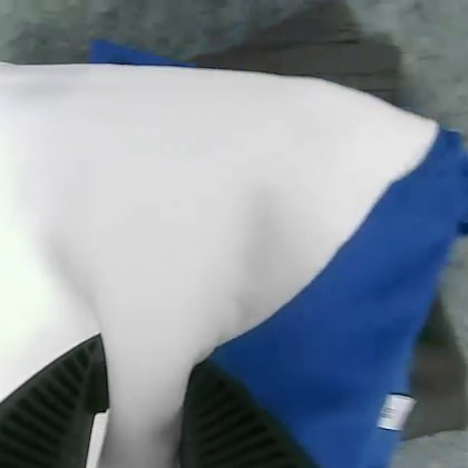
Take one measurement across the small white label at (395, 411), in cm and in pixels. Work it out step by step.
True span ≈ 1.4 cm
Opposite edges: (388, 429), (402, 395)
Span in pixels = √((402 - 388)² + (429 - 395)²) = 37 px
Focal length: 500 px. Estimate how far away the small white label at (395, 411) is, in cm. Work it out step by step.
Distance from the camera = focal length · true span / span in pixels = 500 · 1.4 / 37 = 18.9 cm
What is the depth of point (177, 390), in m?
0.126
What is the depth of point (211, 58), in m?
0.205
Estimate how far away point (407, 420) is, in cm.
19.6
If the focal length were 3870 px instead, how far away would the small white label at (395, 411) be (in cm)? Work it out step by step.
Distance from the camera = focal length · true span / span in pixels = 3870 · 1.4 / 37 = 146.4 cm
